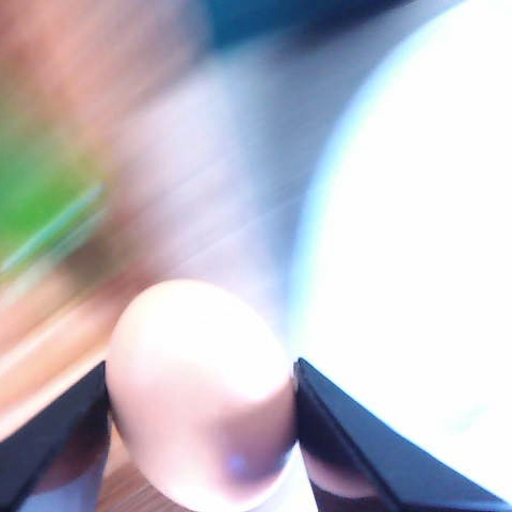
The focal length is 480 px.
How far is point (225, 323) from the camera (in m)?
0.099
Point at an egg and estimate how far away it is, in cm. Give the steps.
Location: (203, 388)
Edge pixels: (117, 416), (289, 368)
Span in pixels = sqrt((289 - 117)^2 + (416 - 368)^2) = 179 px
Physical span ≈ 3.7 cm
Depth = focal length * physical span / span in pixels = 480 * 3.7 / 179 = 9.9 cm
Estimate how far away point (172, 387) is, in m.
0.091
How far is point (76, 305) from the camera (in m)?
0.200
